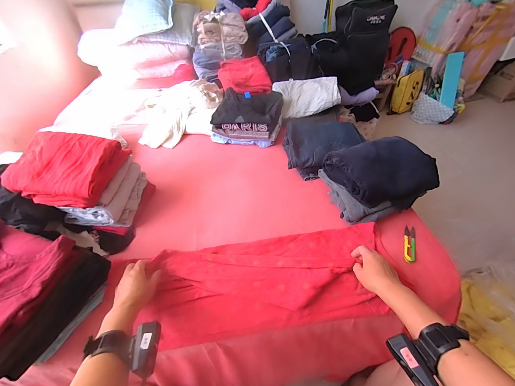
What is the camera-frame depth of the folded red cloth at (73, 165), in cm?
56.2
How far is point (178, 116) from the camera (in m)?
0.923
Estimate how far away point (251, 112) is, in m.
0.861
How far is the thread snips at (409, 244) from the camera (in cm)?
58.3
